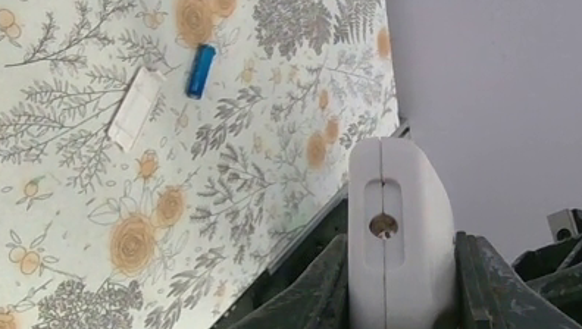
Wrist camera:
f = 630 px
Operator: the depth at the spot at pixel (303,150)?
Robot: 653 millimetres
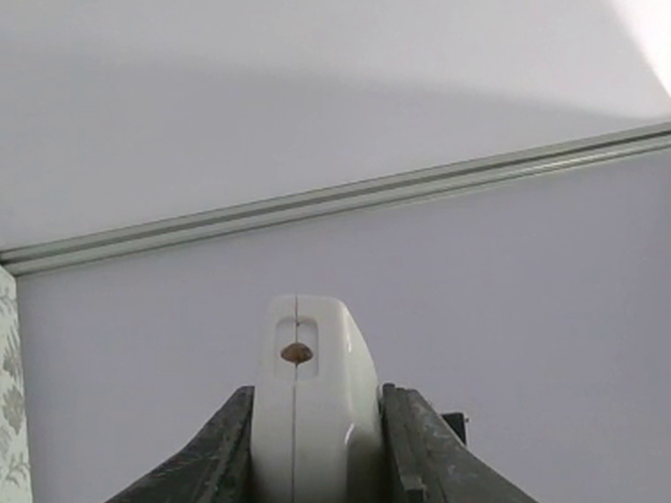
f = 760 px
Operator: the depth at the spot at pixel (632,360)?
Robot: 933 millimetres
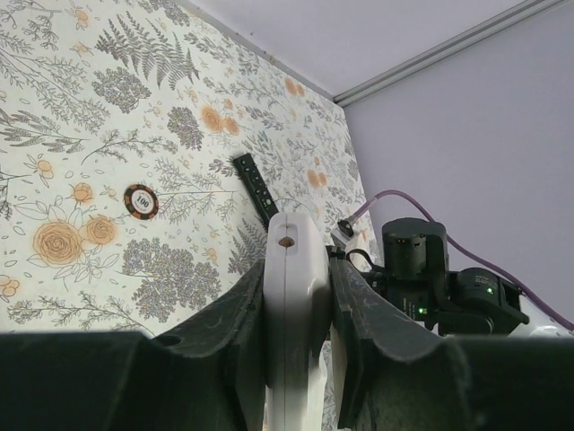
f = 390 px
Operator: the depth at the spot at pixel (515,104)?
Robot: 799 millimetres
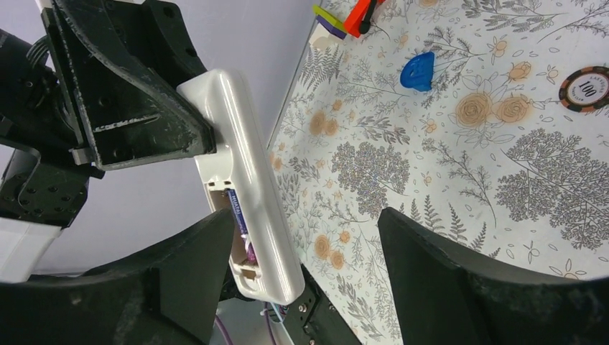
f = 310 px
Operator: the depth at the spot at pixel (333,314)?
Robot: 477 millimetres
